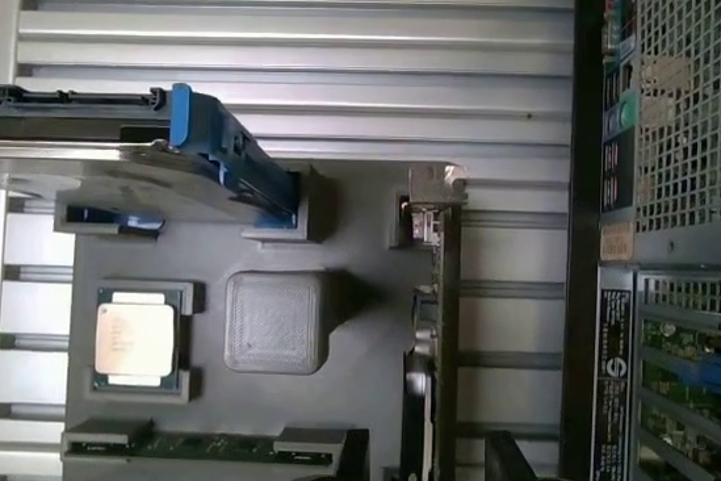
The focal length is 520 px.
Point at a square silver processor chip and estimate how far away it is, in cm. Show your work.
Location: (135, 333)
Endpoints: (135, 304), (135, 384)
Apparent size = 384 - 304 = 80 px
Real size ≈ 4.3 cm
Distance from the camera = focal length × real size / apparent size = 520 × 4.3 / 80 = 27.9 cm
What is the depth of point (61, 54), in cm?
30.5
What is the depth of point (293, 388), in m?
0.285
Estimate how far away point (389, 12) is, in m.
0.300
